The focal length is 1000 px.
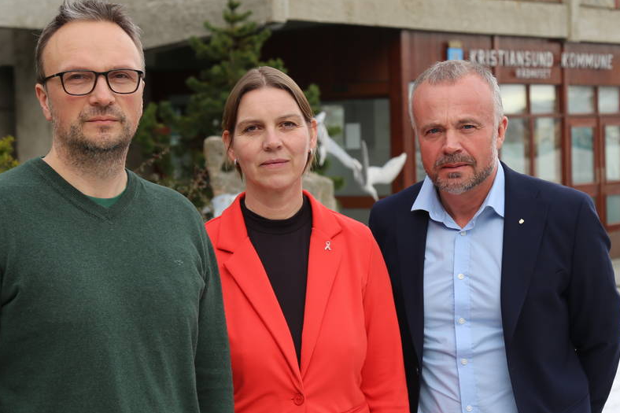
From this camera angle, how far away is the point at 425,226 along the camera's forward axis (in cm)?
327

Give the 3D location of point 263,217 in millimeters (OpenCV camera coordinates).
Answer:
(-140, 33, 3013)

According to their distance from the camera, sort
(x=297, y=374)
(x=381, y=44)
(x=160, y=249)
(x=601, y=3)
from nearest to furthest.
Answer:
(x=160, y=249) → (x=297, y=374) → (x=381, y=44) → (x=601, y=3)

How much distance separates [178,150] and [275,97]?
10766 millimetres

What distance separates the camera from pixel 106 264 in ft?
7.45

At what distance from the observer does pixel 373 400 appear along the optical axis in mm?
3011

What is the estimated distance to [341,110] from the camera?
57.5 feet

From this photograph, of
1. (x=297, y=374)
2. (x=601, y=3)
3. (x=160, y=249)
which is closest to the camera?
(x=160, y=249)

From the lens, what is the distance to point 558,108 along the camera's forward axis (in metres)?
19.8

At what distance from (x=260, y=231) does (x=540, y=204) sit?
912mm

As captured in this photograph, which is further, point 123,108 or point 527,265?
point 527,265

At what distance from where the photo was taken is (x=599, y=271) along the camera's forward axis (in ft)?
10.3

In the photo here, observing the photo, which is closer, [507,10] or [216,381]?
[216,381]

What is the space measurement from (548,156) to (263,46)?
238 inches

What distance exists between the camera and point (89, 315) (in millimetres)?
2208

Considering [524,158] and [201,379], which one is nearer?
[201,379]

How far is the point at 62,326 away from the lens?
2.19 m

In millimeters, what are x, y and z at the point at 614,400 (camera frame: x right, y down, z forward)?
(2692, 1721, 8753)

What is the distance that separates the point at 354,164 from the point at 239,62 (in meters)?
3.36

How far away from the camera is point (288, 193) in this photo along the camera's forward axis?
9.78ft

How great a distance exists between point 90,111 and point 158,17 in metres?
13.1

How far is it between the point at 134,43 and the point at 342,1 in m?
13.1

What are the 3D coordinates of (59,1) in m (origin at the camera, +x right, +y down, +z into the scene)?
(-3.59, -2.94, 14.50)
